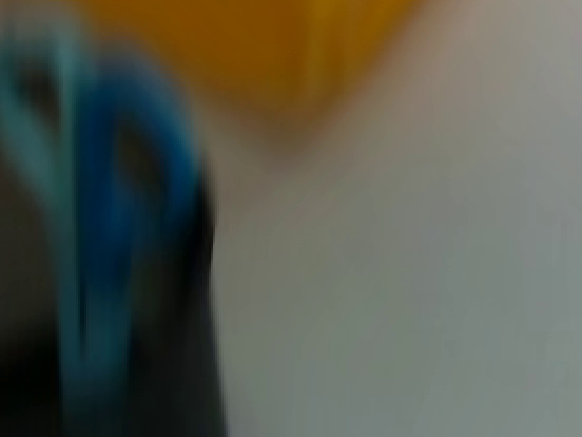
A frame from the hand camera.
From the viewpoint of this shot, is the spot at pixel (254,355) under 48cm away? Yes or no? yes
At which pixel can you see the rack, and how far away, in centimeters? This image doesn't seem to have a rack in it.
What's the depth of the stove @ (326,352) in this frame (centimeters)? I'd need a view that shows the stove, and this one doesn't.
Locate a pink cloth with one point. I don't see a pink cloth.
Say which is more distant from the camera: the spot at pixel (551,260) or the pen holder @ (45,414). the spot at pixel (551,260)
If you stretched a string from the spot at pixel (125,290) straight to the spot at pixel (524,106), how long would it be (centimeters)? 18.3cm
